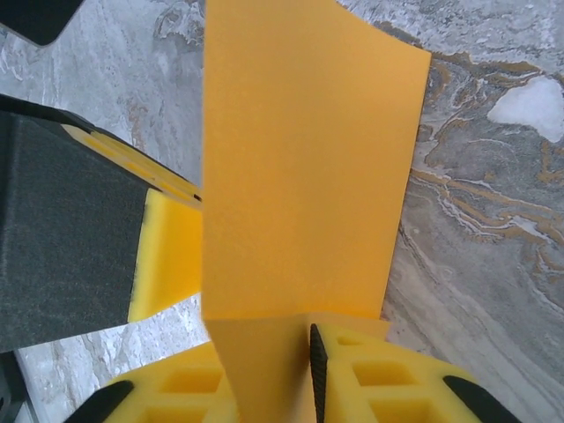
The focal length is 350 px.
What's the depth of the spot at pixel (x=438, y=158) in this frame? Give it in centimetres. 12.0cm
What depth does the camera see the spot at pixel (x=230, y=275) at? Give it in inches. 2.6in
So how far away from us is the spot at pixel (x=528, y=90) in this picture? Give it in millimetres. 107mm
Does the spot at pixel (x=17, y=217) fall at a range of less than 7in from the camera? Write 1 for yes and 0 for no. 1
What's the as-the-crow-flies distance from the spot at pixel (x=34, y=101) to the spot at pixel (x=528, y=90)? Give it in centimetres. 39.7cm
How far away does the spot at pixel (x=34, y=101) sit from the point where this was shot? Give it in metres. 0.332m
